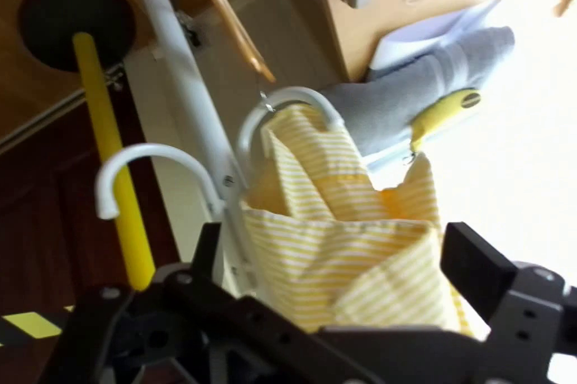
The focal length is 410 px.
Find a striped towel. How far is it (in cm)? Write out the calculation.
Pixel: (346, 236)
Opposite edges: (255, 247), (436, 205)
Size in pixels = √((436 - 255)² + (247 - 205)²) = 186 px
True size ≈ 16.2 cm
Distance from the camera = focal length · true size / size in pixels = 410 · 16.2 / 186 = 35.7 cm
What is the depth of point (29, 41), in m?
1.270
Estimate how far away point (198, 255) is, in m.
0.129
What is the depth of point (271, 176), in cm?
42.8
